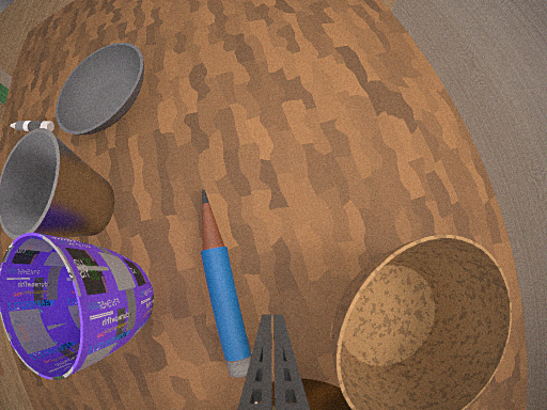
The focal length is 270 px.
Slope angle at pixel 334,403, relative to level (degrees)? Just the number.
90

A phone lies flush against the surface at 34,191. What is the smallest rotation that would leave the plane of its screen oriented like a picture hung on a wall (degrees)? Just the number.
9

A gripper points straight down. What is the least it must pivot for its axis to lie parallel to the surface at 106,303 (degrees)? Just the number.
1

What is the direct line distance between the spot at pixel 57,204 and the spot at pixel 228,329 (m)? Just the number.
0.132

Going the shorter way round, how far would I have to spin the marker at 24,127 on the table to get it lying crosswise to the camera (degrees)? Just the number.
11

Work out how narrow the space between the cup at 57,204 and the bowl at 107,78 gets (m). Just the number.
0.024

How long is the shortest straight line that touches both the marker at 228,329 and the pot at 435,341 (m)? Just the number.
0.057

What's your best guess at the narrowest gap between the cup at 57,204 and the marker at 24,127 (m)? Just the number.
0.086

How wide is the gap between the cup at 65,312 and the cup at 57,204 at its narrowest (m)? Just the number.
0.005

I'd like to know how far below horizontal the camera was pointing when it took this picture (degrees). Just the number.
78

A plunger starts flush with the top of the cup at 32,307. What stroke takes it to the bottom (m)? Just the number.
0.092

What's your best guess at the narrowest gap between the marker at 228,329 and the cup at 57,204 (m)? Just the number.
0.080

